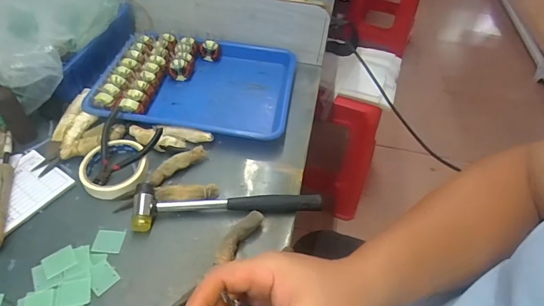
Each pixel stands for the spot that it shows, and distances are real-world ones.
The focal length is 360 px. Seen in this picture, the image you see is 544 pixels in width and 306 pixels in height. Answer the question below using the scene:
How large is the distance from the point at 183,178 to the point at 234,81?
246 millimetres

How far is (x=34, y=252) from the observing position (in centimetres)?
43.1

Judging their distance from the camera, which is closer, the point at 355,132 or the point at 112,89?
the point at 112,89

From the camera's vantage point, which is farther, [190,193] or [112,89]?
[112,89]

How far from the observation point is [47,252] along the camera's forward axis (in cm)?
43.1

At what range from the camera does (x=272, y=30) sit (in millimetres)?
702

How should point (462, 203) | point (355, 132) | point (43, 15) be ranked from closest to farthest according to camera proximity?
point (462, 203), point (43, 15), point (355, 132)

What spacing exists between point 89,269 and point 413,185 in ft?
4.742

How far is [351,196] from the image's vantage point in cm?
133.1

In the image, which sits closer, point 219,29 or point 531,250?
point 531,250

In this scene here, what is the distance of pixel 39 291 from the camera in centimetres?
40.1

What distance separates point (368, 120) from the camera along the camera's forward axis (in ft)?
3.642

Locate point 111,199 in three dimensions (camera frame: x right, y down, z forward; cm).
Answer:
(-21.9, 6.4, 48.6)

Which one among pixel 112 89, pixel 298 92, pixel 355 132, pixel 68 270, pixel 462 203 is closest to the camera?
pixel 462 203

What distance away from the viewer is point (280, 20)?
0.676 m

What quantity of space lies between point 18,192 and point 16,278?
124 millimetres

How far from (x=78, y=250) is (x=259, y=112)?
341 millimetres

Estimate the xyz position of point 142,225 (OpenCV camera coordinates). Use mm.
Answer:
(-163, 91, 451)

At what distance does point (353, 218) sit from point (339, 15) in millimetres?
1716

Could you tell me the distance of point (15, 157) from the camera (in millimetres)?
514

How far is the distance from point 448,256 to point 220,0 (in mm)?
556

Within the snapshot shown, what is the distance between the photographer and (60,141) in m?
0.544

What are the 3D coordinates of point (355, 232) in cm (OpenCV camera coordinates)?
(31.1, 29.8, 138.2)
